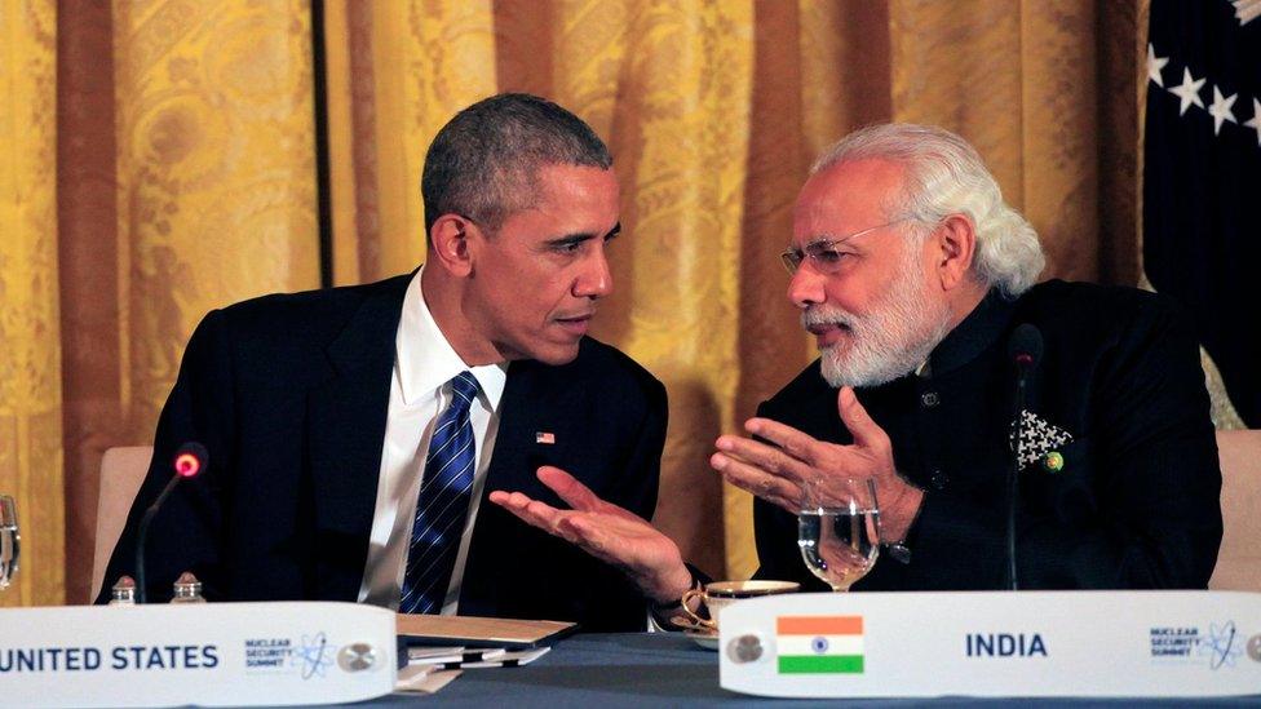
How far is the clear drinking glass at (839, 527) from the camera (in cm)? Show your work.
Edge pixels: (838, 478), (838, 591)
True span across the view ≈ 14.7 cm
Apparent span = 591 - 478 = 113 px
Focal length ≈ 3040 px
Distance = focal length · true span / apparent span = 3040 · 14.7 / 113 = 395.5 cm
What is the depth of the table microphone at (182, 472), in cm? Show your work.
Edge pixels: (201, 445), (135, 596)
True span across the view ≈ 20.9 cm
Apparent span = √((201 - 135)² + (596 - 445)²) = 165 px
Distance = focal length · true span / apparent span = 3040 · 20.9 / 165 = 385.1 cm
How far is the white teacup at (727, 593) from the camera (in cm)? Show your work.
Edge pixels: (686, 628), (797, 583)
True span across the view ≈ 16.9 cm
Apparent span = √((797 - 686)² + (628 - 583)²) = 120 px
Distance = focal length · true span / apparent span = 3040 · 16.9 / 120 = 428.1 cm
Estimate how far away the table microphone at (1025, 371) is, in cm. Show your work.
Edge pixels: (1025, 324), (1018, 588)
True span across the view ≈ 35.8 cm
Apparent span = √((1025 - 1018)² + (588 - 324)²) = 264 px
Distance = focal length · true span / apparent span = 3040 · 35.8 / 264 = 412.2 cm
